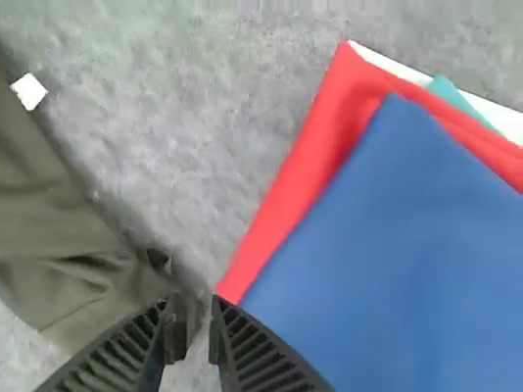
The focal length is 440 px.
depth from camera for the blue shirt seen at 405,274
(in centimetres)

I'd estimate 19.8 cm.

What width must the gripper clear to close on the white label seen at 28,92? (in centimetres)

About 1.7 cm.

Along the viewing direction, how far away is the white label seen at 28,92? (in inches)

9.7 in or so.

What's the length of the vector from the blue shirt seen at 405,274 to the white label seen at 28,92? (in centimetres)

Approximately 21.5 cm.

